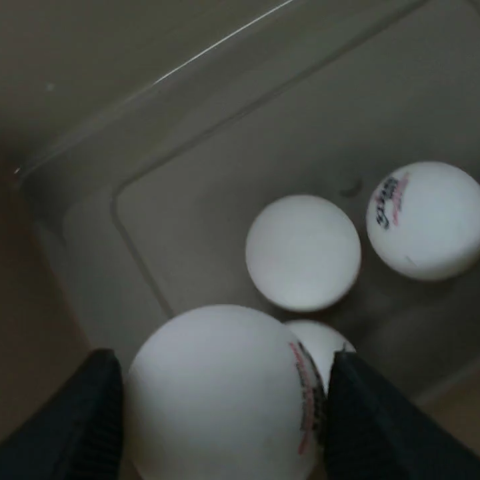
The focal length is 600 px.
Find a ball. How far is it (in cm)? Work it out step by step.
Pixel: (431, 221)
Edges: (386, 178), (472, 264)
Size in the image = sqrt((472 - 386)^2 + (264 - 178)^2) = 122 px
Real size: about 3.9 cm
Depth = focal length * real size / size in the image = 600 * 3.9 / 122 = 19.2 cm
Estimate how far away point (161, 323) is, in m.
0.233
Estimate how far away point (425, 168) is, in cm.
20.0
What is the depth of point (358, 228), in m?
0.232
